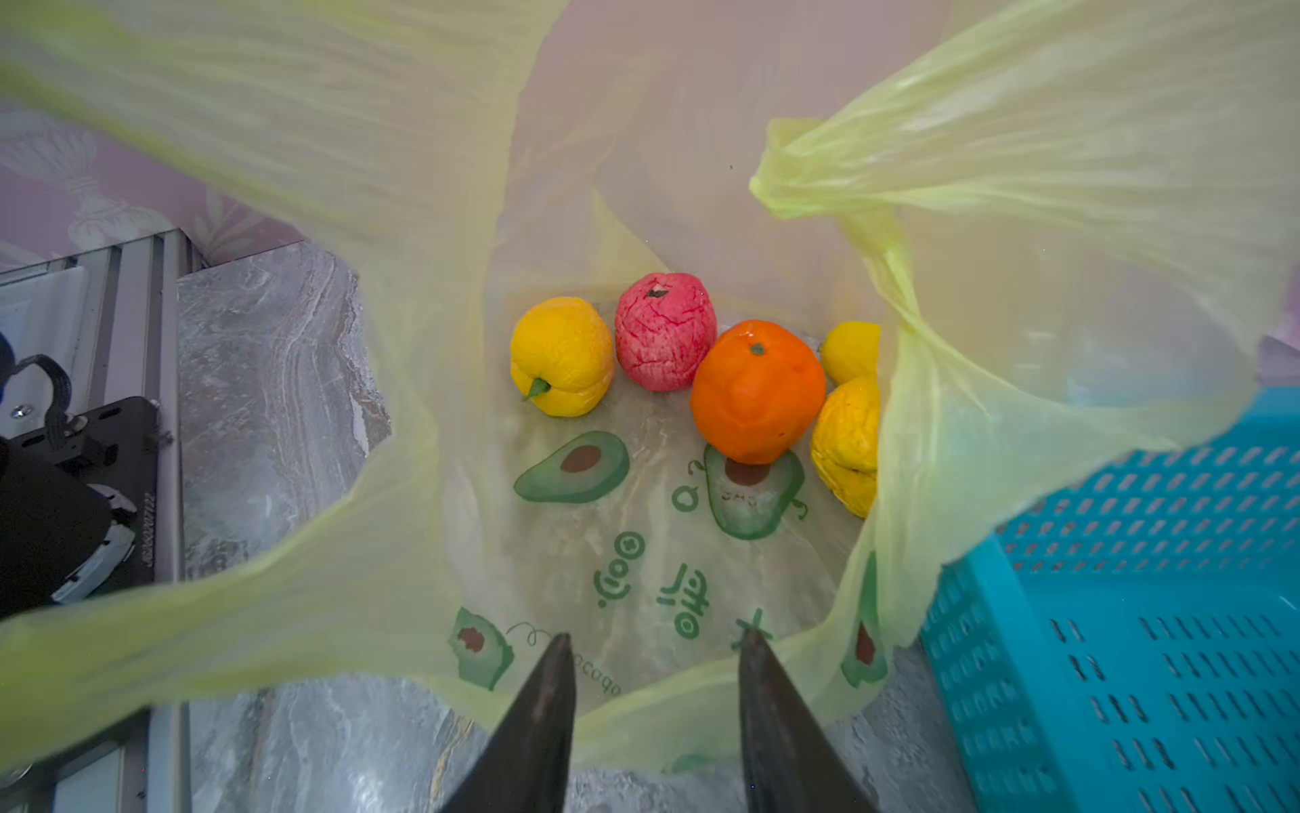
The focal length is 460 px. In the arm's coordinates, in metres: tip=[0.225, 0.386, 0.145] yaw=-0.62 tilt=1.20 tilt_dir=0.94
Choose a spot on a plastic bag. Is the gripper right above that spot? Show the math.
Plastic bag: pixel (634, 564)
Where the gripper would land: (642, 746)
Error right in the picture ≈ -0.004 m
Error up in the picture ≈ 0.073 m
Picture right, in the arm's axes = (cos(yaw), sin(yaw)) = (cos(-0.62), sin(-0.62)) = (0.814, -0.581)
Picture up, in the arm's axes = (-sin(yaw), cos(yaw)) = (0.581, 0.814)
Move = error right × picture right + error up × picture up = -0.004 × (0.814, -0.581) + 0.073 × (0.581, 0.814) = (0.039, 0.062) m
Target = tip + move = (0.225, 0.386) + (0.039, 0.062) = (0.264, 0.448) m
Length of the move = √(0.039² + 0.062²) = 0.073 m
Lined up (within 0.02 m)? 0.073 ≥ 0.02, so no
